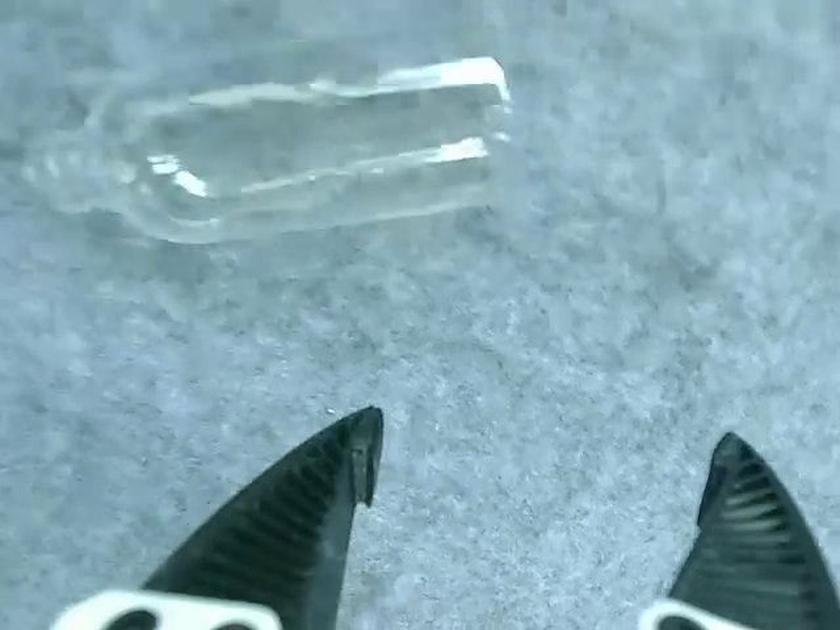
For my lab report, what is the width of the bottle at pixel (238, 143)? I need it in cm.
4.8
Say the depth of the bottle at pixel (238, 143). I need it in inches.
6.2
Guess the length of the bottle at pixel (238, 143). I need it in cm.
13.0
